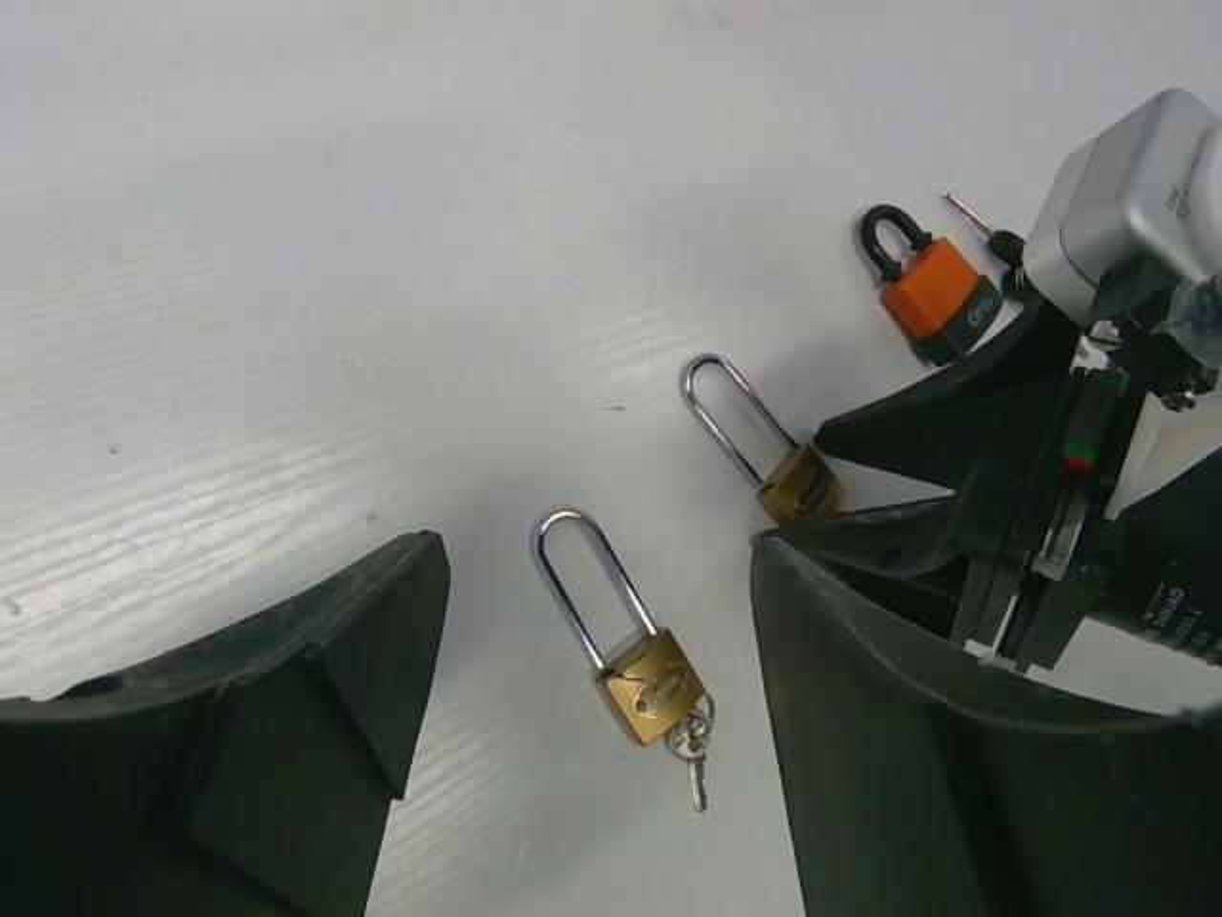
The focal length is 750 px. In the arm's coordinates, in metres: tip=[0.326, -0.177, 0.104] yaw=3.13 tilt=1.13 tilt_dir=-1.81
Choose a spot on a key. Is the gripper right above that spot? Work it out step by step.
Key: at (690, 736)
Going straight down, the gripper lands at: (473, 568)
Gap right in the picture ≈ 0.077 m
Gap up in the picture ≈ -0.054 m
Picture right, in the arm's axes = (cos(yaw), sin(yaw)) = (cos(3.13), sin(3.13)) = (-1.000, 0.012)
Picture up, in the arm's axes = (-sin(yaw), cos(yaw)) = (-0.012, -1.000)
Move = gap right × picture right + gap up × picture up = 0.077 × (-1.000, 0.012) + (-0.054) × (-0.012, -1.000) = (-0.076, 0.055) m
New position = tip + move = (0.326, -0.177) + (-0.076, 0.055) = (0.250, -0.122) m
Length of the move = √((-0.076)² + 0.055²) = 0.094 m
Lined up (within 0.02 m)? 0.094 ≥ 0.02, so no
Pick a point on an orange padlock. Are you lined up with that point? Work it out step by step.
Orange padlock: at (940, 297)
Going straight down, the gripper lands at: (473, 568)
Gap right in the picture ≈ 0.192 m
Gap up in the picture ≈ 0.120 m
Picture right, in the arm's axes = (cos(yaw), sin(yaw)) = (cos(3.13), sin(3.13)) = (-1.000, 0.012)
Picture up, in the arm's axes = (-sin(yaw), cos(yaw)) = (-0.012, -1.000)
Move = gap right × picture right + gap up × picture up = 0.192 × (-1.000, 0.012) + 0.120 × (-0.012, -1.000) = (-0.193, -0.118) m
New position = tip + move = (0.326, -0.177) + (-0.193, -0.118) = (0.133, -0.295) m
Length of the move = √((-0.193)² + (-0.118)²) = 0.226 m
Lined up (within 0.02 m)? 0.226 ≥ 0.02, so no
